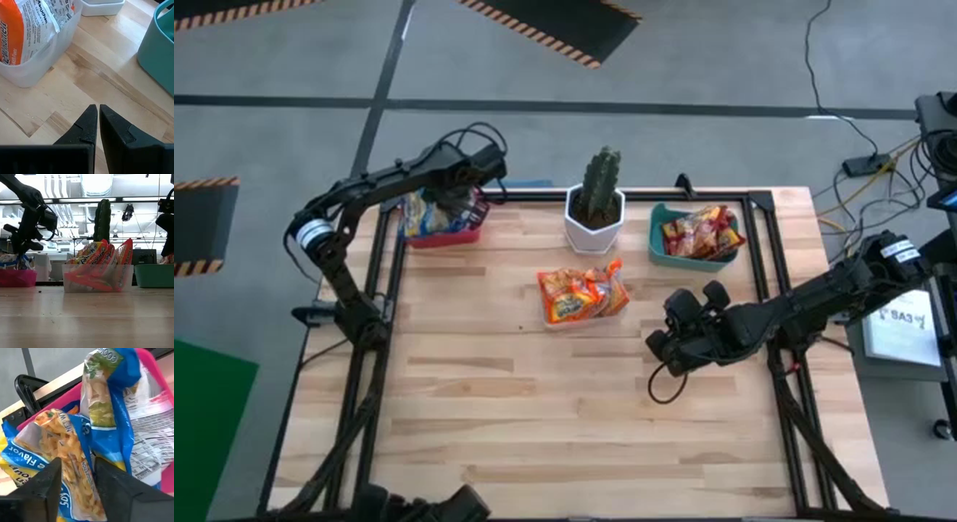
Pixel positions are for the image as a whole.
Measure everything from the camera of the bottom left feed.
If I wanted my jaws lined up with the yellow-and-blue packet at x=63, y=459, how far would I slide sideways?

11 mm to the left

